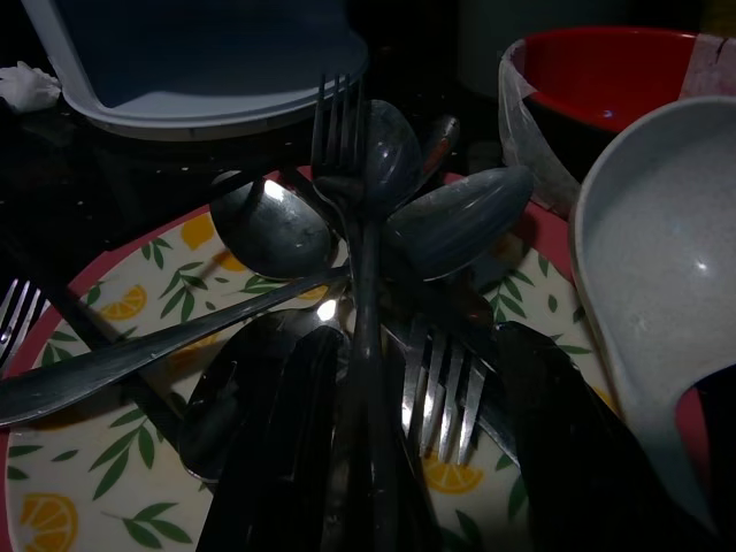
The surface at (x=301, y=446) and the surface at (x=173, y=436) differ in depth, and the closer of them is the surface at (x=301, y=446).
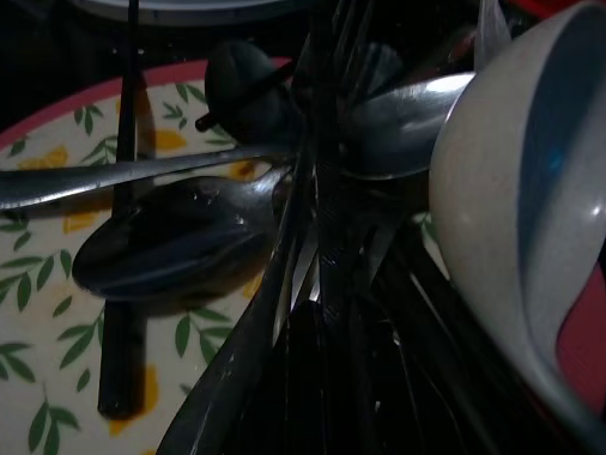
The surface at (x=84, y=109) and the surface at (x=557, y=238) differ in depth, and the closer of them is the surface at (x=557, y=238).
